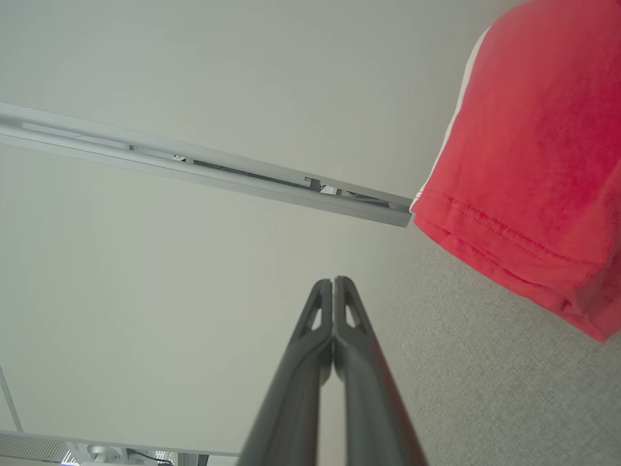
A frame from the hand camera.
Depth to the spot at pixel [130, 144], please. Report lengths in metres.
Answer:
About 0.710 m.
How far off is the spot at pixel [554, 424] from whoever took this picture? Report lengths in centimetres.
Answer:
About 15.6 cm.
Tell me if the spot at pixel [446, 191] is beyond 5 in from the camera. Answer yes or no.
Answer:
Yes.
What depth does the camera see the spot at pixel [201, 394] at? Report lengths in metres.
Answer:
About 0.979 m.
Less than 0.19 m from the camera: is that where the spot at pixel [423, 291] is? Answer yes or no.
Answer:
No.
